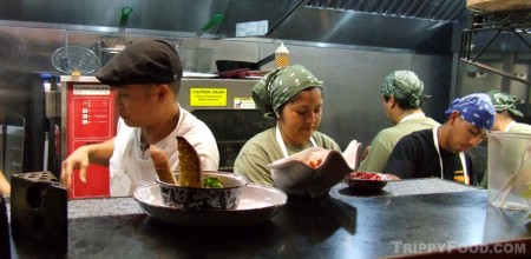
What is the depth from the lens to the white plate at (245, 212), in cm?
91.7
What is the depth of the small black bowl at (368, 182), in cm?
133.0
